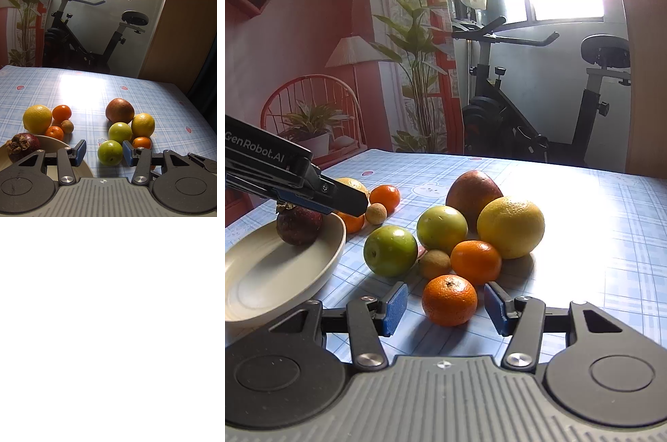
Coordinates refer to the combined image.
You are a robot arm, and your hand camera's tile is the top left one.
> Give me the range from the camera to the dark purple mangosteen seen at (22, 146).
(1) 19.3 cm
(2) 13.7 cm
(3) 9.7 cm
(2) 13.7 cm
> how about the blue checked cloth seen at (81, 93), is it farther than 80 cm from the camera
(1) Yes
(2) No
(2) No
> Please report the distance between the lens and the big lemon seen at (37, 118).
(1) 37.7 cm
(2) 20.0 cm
(2) 20.0 cm
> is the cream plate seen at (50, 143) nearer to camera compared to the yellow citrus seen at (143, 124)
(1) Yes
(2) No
(1) Yes
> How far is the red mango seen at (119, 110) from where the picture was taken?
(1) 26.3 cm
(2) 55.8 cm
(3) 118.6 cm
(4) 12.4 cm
(1) 26.3 cm
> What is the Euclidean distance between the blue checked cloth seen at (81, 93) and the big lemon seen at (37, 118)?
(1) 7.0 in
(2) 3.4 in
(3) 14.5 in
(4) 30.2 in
(1) 7.0 in
